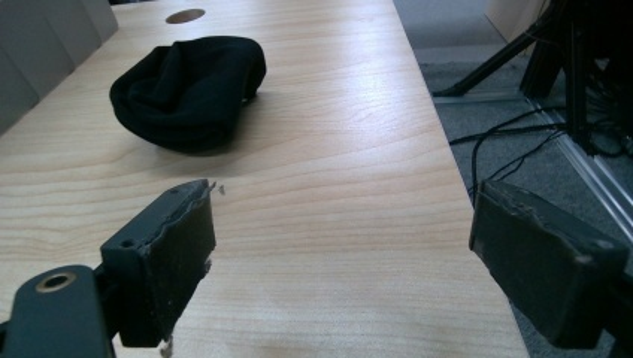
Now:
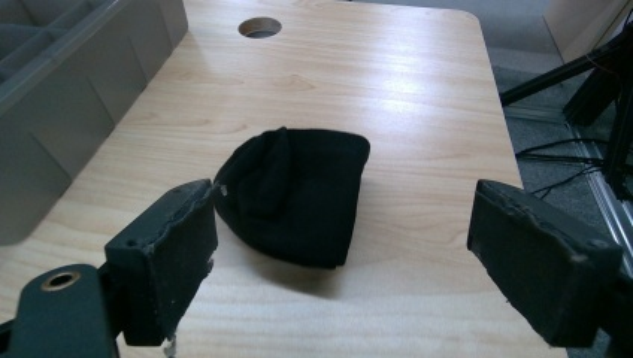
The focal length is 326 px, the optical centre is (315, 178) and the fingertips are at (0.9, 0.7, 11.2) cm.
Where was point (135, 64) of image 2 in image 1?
[57, 46]
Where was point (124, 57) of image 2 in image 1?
[42, 36]
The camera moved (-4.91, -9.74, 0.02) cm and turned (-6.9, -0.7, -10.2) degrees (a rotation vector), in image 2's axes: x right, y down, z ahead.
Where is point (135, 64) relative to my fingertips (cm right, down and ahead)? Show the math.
In image 1: (57, 46)
Lens distortion: small
With the camera's turn undone = (57, 46) rotated by (6.9, 0.7, 10.2) degrees = (79, -48)
Disparity in y = -48 − 64 = -112 px
Pixels from centre = -48 − 178 = -226 px
Depth = (focal length × move down − pixels from centre × move ahead) ÷ disparity = (326 × (-9.74) − (-226) × 0.02) ÷ (-112) = (-3175.24 − (-4.52)) ÷ (-112) = -3170.72 ÷ (-112) = 28.3 cm
Right of the camera ≈ -15.8 cm
Down from the camera ≈ -10.0 cm
Offset = (right, down, depth) − fingertips = (-15.8, -10.0, 28.3) − (0.9, 0.7, 11.2) = (-16.7, -10.7, 17.1) cm
If I closed now, would that point be between the fingertips? no
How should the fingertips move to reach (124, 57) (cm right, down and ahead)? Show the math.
In image 1: (42, 36)
Lens distortion: small
With the camera's turn undone = (42, 36) rotated by (6.9, 0.7, 10.2) degrees = (64, -62)
Disparity in y = -62 − 57 = -119 px
Pixels from centre = -62 − 178 = -240 px
Depth = (focal length × move down − pixels from centre × move ahead) ÷ disparity = (326 × (-9.74) − (-240) × 0.02) ÷ (-119) = (-3175.24 − (-4.8)) ÷ (-119) = -3170.44 ÷ (-119) = 26.6 cm
Right of the camera ≈ -15.7 cm
Down from the camera ≈ -10.1 cm
Offset = (right, down, depth) − fingertips = (-15.7, -10.1, 26.6) − (0.9, 0.7, 11.2) = (-16.6, -10.8, 15.4) cm
If I closed now, would that point be between the fingertips? no
